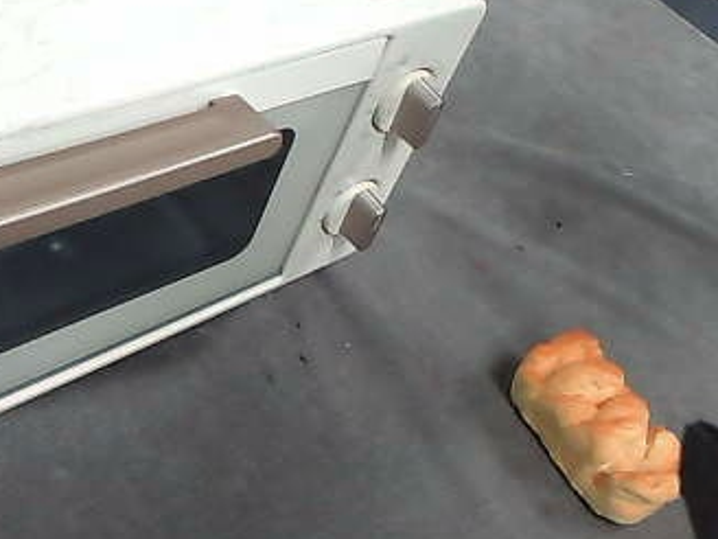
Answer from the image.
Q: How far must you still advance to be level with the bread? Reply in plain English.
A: Ignoring sideways offset, the bread is ahead of the fingertips along the approach axis by 13.3 inches.
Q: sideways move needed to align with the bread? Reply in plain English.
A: For the fingers to line up with the bread, the hand should shift 5.7 inches right.
